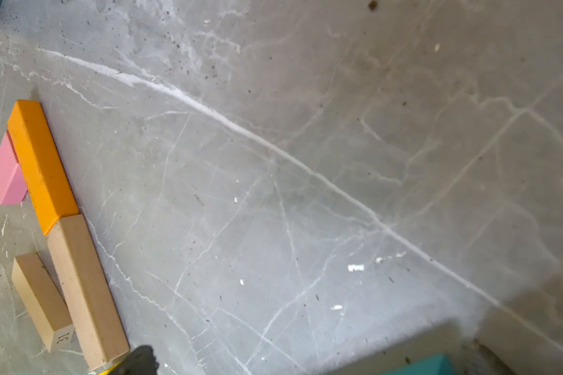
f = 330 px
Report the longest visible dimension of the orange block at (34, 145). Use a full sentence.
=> In real life, the orange block at (34, 145) is about 8.9 cm long.
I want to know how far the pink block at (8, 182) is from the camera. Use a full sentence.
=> The range from the camera to the pink block at (8, 182) is 25.7 cm.
